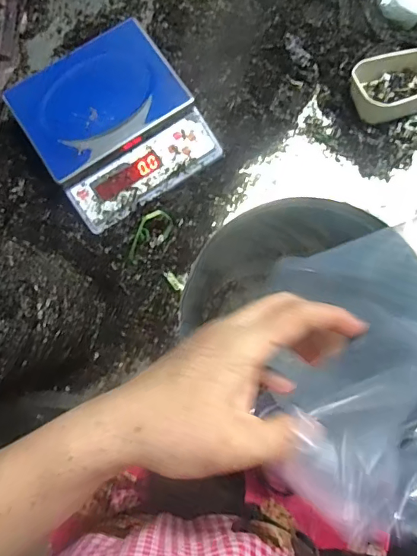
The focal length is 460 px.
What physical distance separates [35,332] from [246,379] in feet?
1.257

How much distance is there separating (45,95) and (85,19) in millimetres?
250

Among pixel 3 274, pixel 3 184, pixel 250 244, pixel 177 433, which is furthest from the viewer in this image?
pixel 3 184

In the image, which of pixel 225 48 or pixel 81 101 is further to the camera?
pixel 225 48

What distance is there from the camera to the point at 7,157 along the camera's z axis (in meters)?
0.859

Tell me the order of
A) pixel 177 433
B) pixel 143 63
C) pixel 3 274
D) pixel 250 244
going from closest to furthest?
pixel 177 433, pixel 250 244, pixel 3 274, pixel 143 63

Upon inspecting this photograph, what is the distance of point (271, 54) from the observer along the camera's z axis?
0.859m

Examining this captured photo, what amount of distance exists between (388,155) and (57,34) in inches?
27.72

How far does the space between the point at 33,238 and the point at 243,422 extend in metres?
0.709

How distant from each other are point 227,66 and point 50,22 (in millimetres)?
377

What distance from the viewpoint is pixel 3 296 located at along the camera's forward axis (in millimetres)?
551

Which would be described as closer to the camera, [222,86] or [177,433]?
[177,433]

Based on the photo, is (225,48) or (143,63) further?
(225,48)

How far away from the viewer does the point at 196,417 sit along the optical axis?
24.3 centimetres

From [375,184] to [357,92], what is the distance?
0.179 meters

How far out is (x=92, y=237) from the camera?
81.3 centimetres

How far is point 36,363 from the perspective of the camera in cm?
58.6

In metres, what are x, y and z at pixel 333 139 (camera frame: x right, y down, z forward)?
(0.241, -0.267, 0.863)

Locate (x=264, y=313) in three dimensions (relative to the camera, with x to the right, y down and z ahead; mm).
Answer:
(33, 20, 277)

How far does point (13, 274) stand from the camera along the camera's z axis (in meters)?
0.554

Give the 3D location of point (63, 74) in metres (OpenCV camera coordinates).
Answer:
(-0.254, -0.357, 0.780)

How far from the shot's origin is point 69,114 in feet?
2.535

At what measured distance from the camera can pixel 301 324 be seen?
0.270 m
